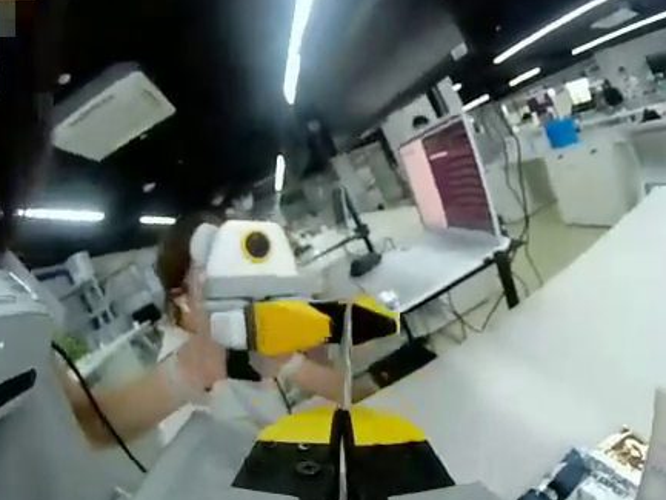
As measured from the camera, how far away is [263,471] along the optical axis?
0.067m

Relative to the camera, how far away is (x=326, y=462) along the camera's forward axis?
0.238ft

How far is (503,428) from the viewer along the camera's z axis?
304 millimetres

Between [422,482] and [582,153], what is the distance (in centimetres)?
284.8

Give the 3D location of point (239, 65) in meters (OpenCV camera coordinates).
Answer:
(-0.852, -1.664, 2.512)

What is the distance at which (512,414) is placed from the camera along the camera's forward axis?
316 mm

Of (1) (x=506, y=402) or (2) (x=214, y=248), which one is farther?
(1) (x=506, y=402)

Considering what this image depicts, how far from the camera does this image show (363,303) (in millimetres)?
179

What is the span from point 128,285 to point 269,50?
4.212 m

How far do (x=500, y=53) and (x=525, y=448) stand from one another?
228.19 inches

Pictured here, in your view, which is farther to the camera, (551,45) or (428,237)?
(551,45)

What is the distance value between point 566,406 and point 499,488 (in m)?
0.130

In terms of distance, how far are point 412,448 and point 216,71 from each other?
3.096 metres

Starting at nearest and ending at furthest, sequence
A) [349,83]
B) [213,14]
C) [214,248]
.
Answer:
[214,248]
[349,83]
[213,14]

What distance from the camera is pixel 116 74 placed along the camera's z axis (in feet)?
5.673

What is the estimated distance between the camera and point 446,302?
2.023 metres

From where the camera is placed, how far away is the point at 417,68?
43.9cm

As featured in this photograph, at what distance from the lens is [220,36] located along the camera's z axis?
2.033m

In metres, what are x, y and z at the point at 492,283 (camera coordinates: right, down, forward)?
(1.134, 0.233, 2.111)

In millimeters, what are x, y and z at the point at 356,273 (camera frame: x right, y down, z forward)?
(54, 54, 769)

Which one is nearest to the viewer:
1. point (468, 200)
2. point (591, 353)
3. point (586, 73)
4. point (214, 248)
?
point (214, 248)

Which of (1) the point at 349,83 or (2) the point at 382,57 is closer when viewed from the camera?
(2) the point at 382,57

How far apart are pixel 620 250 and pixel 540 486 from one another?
1.842 feet
